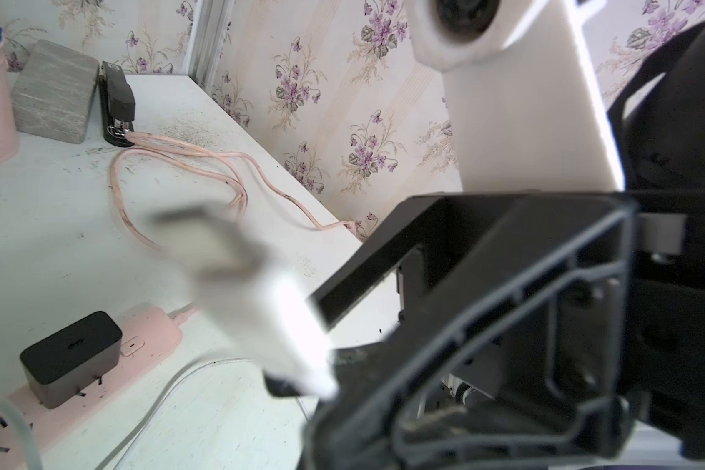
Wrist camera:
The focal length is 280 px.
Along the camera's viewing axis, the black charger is 7.4 inches out.
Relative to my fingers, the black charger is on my left.
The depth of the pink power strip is 10.6 inches.
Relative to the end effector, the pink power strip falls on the left.
